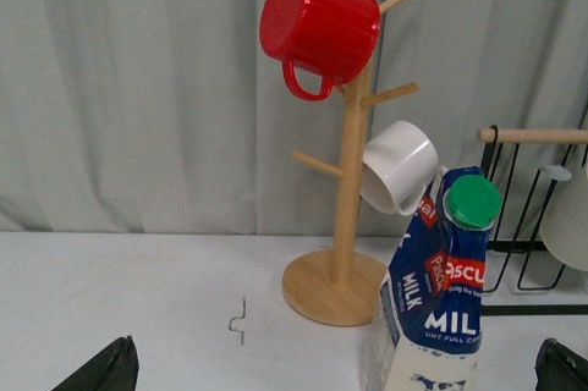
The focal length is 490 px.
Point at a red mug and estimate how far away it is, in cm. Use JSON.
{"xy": [320, 25], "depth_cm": 33.9}
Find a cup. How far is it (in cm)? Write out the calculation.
Position in the image: (401, 158)
Opposite edges: (374, 206), (418, 128)
Size in the image = sqrt((418 - 374)**2 + (206 - 128)**2) = 90 px
True size ~ 8.9 cm
Depth = focal length * true size / size in the image = 490 * 8.9 / 90 = 48.5 cm
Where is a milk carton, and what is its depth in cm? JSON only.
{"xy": [421, 357], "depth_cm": 30.9}
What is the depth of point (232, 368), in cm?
43.6
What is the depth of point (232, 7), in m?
0.453
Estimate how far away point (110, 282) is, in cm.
54.3
